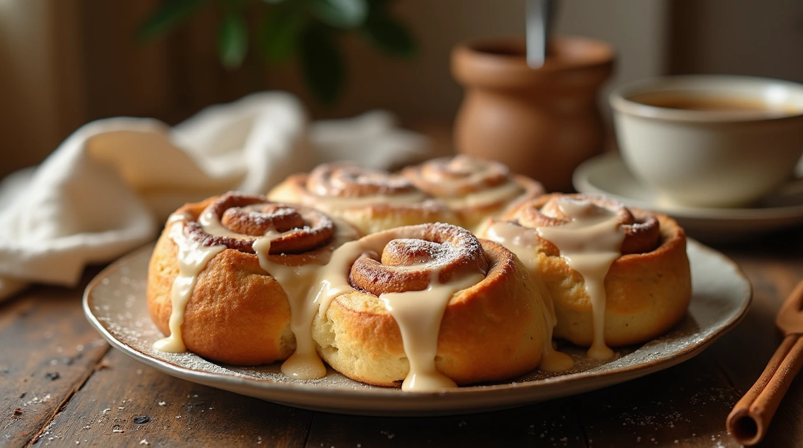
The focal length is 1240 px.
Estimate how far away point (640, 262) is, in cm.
52.3
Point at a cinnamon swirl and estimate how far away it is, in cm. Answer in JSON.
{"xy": [429, 310], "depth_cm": 47.5}
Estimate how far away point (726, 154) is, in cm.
67.7
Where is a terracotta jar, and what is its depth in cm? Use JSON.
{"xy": [532, 106], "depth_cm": 77.5}
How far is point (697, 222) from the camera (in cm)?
66.1
